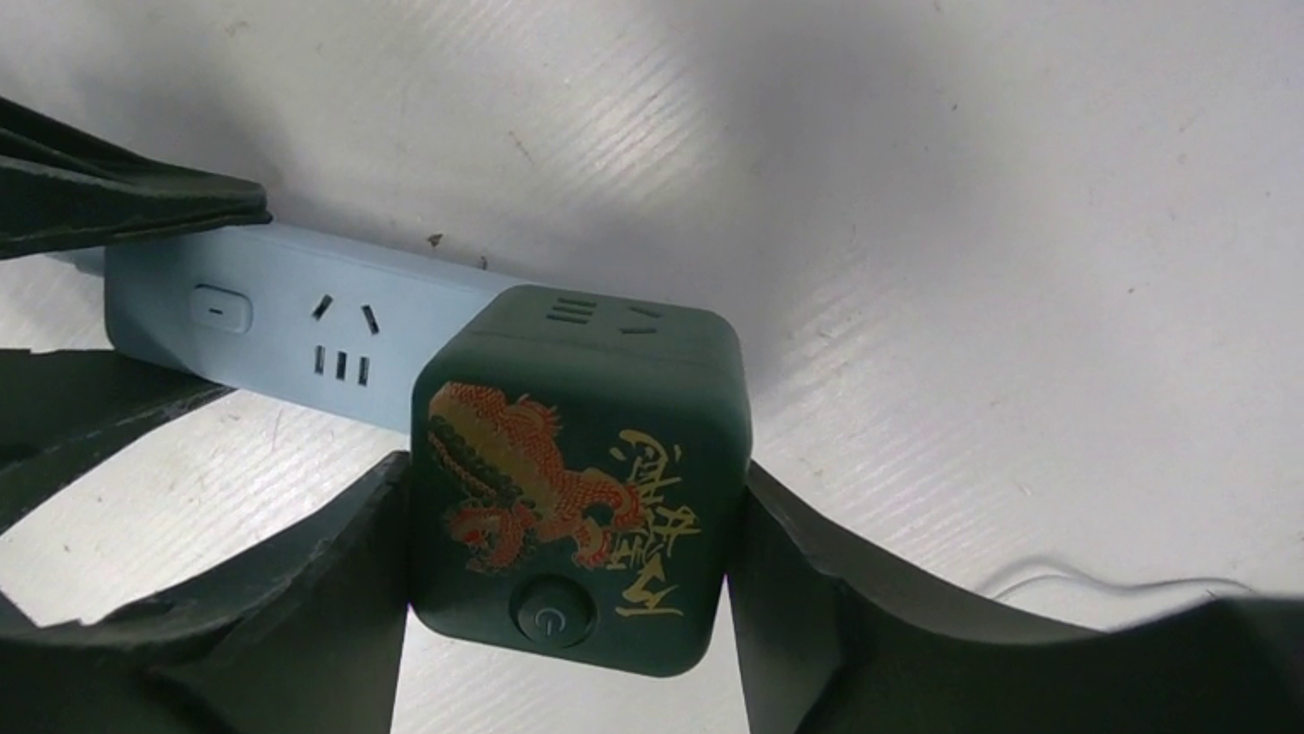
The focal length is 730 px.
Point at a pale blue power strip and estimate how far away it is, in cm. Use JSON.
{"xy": [303, 315], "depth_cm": 18.7}
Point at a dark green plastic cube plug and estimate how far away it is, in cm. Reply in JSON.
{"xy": [580, 402], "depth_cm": 11.2}
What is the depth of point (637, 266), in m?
0.202
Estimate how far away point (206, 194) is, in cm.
17.8
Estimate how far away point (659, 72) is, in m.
0.185
